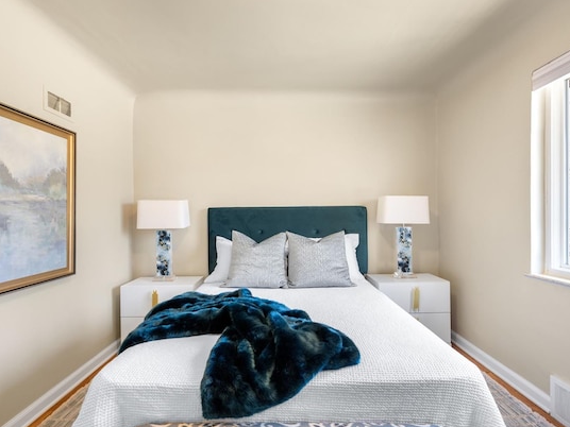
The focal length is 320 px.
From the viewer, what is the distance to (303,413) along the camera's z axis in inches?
46.3

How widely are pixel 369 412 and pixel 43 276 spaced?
2086 millimetres

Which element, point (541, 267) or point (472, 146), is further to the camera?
point (472, 146)

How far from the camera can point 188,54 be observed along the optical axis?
252cm

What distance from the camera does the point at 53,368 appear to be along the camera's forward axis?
2.17 m

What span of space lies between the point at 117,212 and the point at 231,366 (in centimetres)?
235

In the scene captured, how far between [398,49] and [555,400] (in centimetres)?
257

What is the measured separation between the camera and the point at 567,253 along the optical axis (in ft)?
6.48

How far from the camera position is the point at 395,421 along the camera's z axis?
1174 mm

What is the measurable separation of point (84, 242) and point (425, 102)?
138 inches

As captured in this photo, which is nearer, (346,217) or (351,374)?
(351,374)

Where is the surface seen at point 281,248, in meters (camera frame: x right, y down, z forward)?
(-0.03, 0.31, 2.81)

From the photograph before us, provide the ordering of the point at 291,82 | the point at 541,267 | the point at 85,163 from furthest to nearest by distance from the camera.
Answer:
the point at 291,82, the point at 85,163, the point at 541,267

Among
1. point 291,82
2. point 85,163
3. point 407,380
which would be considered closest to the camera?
point 407,380

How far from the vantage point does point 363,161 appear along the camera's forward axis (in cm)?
334

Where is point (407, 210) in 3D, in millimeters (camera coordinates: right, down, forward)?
(1149, -24, 2936)

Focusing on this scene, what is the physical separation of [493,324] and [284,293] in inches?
65.8

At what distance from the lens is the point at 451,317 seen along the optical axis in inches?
121

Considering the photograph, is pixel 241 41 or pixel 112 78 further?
pixel 112 78

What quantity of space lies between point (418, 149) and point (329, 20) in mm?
1798

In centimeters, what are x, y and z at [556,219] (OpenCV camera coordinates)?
(176, 4, 202)

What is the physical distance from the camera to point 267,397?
44.3 inches

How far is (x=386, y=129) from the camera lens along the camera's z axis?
3341 millimetres
